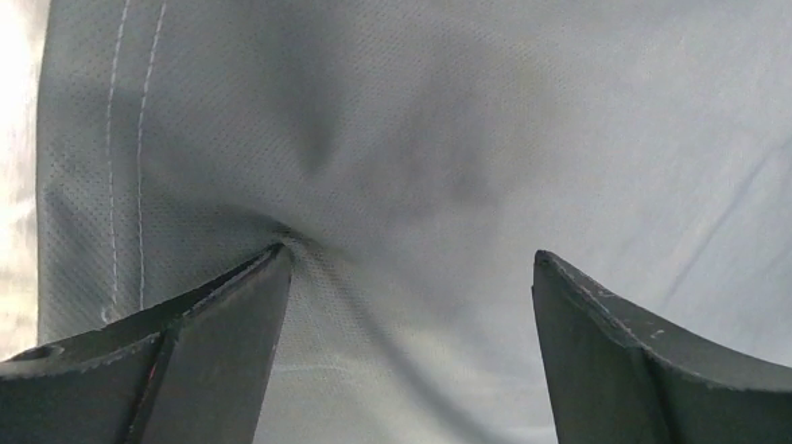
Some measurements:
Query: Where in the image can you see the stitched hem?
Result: 136,73
